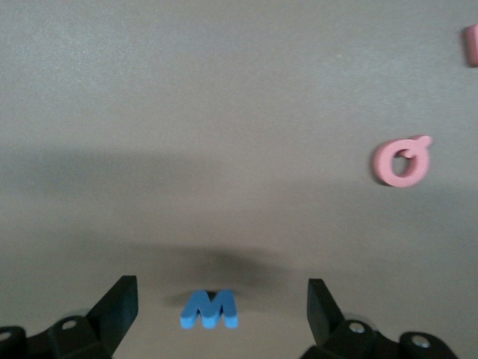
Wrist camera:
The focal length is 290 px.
the pink letter at <412, 149> aperture needed - 3.5 centimeters.
the pink letter at <412, 149> observed depth - 18.6 centimeters.
